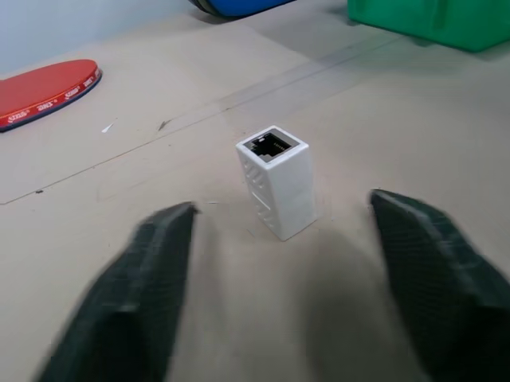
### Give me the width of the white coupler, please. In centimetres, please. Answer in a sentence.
The white coupler measures 2.3 centimetres across.

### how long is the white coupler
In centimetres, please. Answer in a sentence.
At its longest, the white coupler measures roughly 3.6 centimetres.

